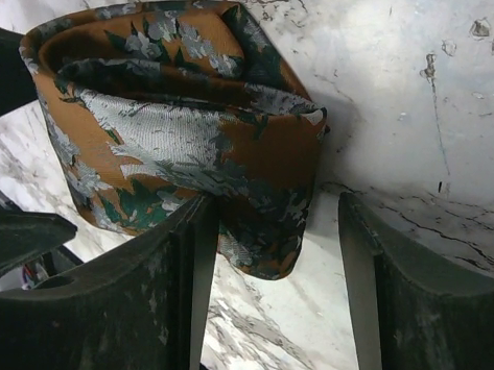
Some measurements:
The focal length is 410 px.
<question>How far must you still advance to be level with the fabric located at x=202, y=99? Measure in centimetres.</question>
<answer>around 3.0 cm</answer>
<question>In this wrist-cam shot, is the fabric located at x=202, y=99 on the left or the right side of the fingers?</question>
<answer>left</answer>
